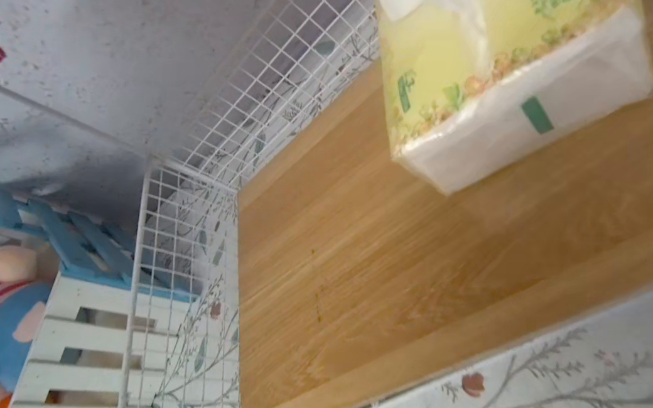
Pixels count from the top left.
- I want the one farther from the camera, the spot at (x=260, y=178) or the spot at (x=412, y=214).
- The spot at (x=260, y=178)
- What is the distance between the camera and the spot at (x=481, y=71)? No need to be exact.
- 150 millimetres
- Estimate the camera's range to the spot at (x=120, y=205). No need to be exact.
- 584 millimetres
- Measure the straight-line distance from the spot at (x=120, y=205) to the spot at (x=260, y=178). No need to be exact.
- 316 millimetres
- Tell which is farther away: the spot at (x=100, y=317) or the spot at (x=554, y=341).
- The spot at (x=100, y=317)
